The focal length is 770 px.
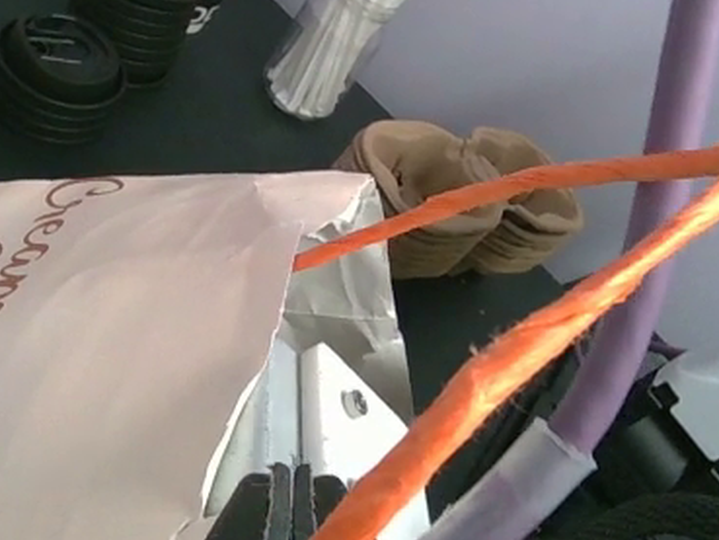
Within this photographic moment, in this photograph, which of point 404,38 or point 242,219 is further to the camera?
point 404,38

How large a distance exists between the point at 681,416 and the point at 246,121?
0.388 m

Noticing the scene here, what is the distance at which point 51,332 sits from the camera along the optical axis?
0.518ft

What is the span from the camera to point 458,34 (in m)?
0.750

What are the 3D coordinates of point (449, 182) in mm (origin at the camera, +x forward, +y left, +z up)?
(589, -67, 67)

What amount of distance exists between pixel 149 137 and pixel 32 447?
0.444m

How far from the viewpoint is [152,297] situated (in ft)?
0.514

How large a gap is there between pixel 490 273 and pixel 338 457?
1.738 ft

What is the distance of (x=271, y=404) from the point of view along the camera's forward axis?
5.28 inches

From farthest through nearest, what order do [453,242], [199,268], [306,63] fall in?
[306,63], [453,242], [199,268]

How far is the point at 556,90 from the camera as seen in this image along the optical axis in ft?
2.395

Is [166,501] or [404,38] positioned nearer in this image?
[166,501]

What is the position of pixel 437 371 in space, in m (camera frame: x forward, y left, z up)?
(0.585, -0.057, -0.076)

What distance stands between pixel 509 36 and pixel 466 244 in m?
0.275

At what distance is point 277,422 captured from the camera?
0.132m

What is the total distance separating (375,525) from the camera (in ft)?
0.234

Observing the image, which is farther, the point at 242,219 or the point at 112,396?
the point at 242,219

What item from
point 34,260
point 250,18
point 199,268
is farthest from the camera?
point 250,18

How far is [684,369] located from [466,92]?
1.344 ft

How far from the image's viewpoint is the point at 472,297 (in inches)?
26.06

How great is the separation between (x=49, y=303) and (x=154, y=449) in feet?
0.174

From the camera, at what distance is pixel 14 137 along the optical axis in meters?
0.480

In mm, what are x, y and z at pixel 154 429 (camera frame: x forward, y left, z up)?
(134, 36, -28)
